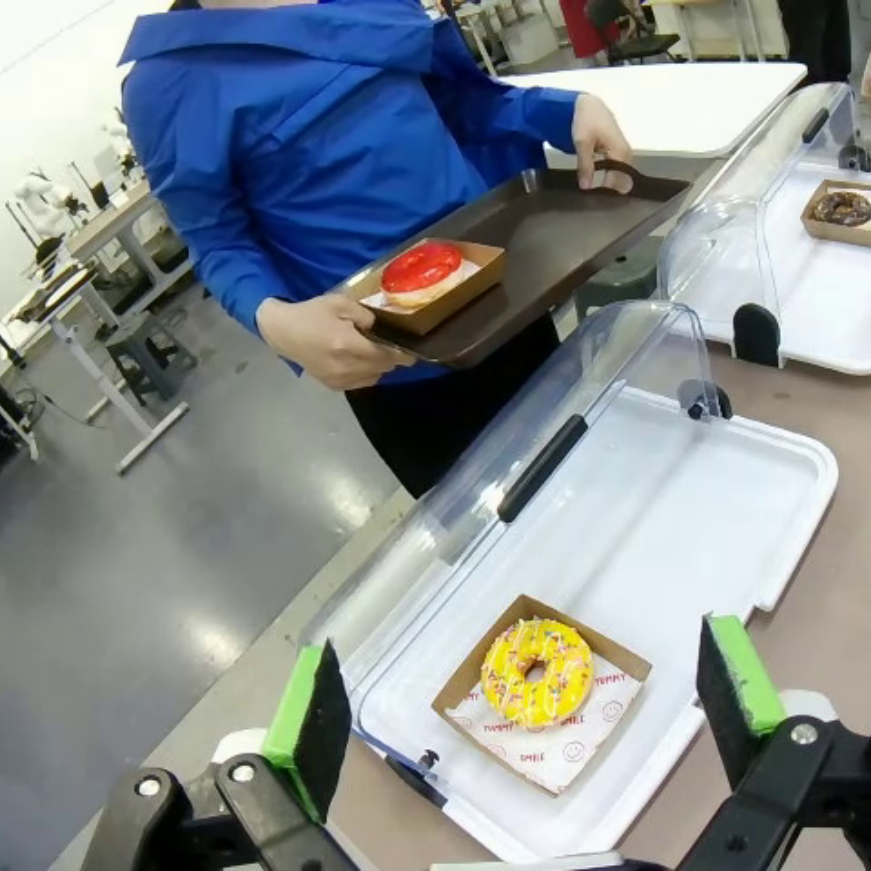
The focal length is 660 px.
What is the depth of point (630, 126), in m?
1.30
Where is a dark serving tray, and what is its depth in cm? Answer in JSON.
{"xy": [561, 231], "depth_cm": 70.5}
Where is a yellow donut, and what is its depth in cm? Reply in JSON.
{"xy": [554, 645], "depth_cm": 52.3}
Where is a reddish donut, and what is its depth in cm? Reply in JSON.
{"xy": [420, 267], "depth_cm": 65.4}
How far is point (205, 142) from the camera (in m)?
0.64
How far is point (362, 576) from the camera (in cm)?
45.8
